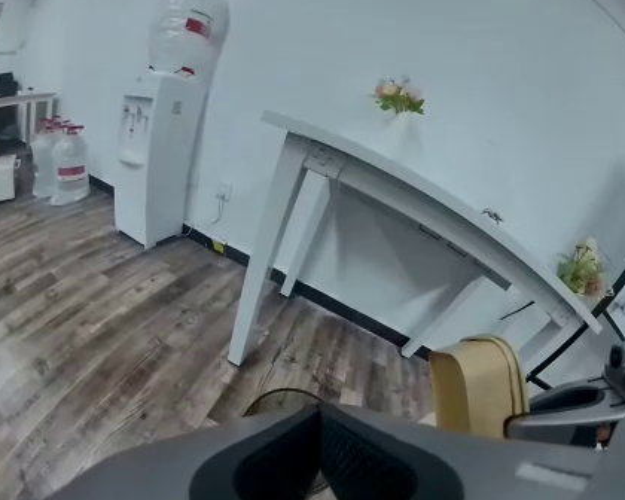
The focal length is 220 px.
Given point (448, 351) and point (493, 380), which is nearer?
point (493, 380)

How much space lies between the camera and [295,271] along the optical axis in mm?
1092

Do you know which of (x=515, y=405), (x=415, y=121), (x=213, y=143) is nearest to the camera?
(x=515, y=405)

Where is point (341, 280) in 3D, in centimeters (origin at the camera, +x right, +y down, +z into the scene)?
(14.7, 15.2, 111.9)

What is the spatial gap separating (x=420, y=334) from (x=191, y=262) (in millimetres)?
1265

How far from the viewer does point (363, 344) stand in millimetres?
1050

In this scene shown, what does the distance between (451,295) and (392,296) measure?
0.30 metres

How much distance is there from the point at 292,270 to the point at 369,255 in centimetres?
38.0

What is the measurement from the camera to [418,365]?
1.05 m

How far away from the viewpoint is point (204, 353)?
2.308 feet

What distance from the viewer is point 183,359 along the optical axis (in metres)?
0.65

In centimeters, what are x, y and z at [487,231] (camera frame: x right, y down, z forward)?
(30.6, -4.5, 33.9)

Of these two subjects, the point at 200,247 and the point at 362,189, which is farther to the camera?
the point at 200,247

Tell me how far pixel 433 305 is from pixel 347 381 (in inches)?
23.02

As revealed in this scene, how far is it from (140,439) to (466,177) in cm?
142.9

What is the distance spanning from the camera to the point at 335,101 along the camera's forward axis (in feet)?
2.87

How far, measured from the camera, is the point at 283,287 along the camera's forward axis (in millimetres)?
1137

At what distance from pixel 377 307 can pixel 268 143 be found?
0.96 m

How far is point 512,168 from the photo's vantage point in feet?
2.41

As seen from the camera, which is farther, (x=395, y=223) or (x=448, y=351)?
(x=395, y=223)

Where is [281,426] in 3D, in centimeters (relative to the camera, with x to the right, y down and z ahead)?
(-1.3, 7.1, 7.2)

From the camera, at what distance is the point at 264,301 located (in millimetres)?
1065

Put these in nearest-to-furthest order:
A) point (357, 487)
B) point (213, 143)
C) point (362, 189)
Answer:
point (357, 487), point (362, 189), point (213, 143)
